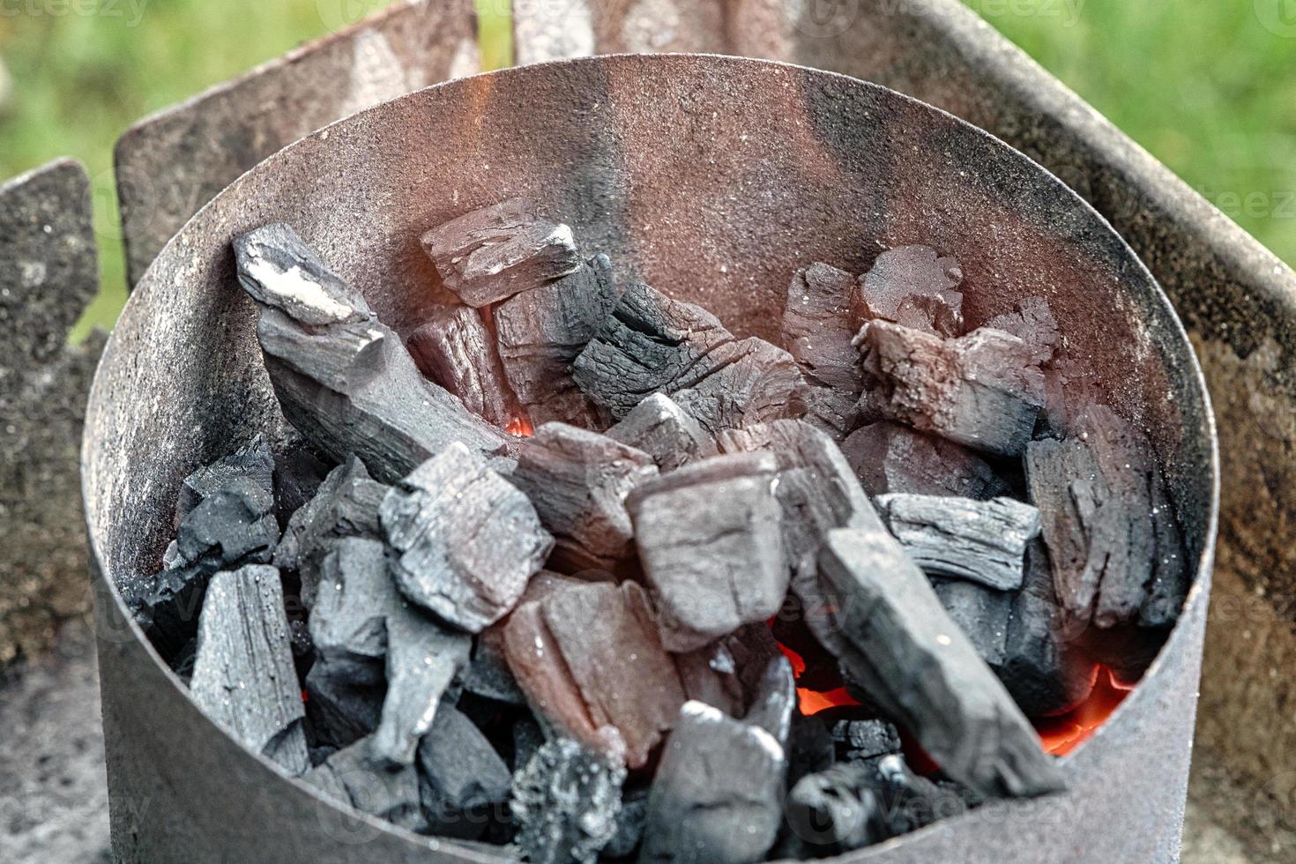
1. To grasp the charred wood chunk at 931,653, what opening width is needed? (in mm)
25
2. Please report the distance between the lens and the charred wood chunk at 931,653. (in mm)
466
